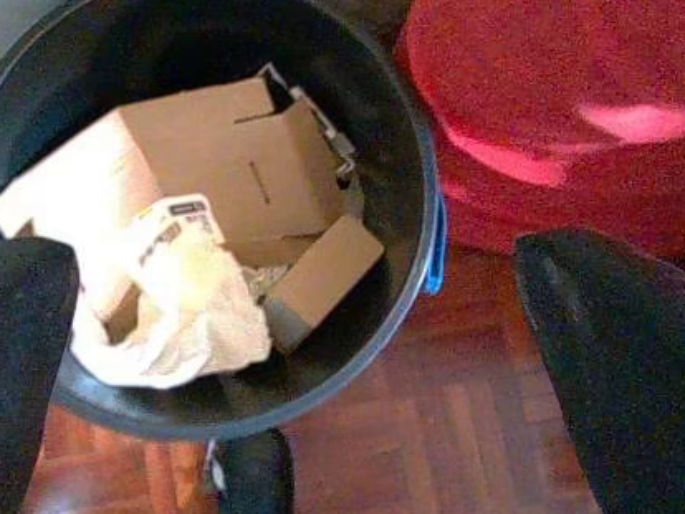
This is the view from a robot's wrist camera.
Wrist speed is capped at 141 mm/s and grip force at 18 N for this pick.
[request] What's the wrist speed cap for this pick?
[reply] The wrist speed cap is 141 mm/s.
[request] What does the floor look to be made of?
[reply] It looks like wood, laid in parquet blocks.
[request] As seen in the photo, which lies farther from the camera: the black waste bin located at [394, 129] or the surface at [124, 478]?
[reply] The surface at [124, 478].
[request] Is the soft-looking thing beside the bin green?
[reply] No, it's red.
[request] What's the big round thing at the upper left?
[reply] It's a dark open bin with rubbish in it.
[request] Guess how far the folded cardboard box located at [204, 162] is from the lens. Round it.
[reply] Around 52 cm.
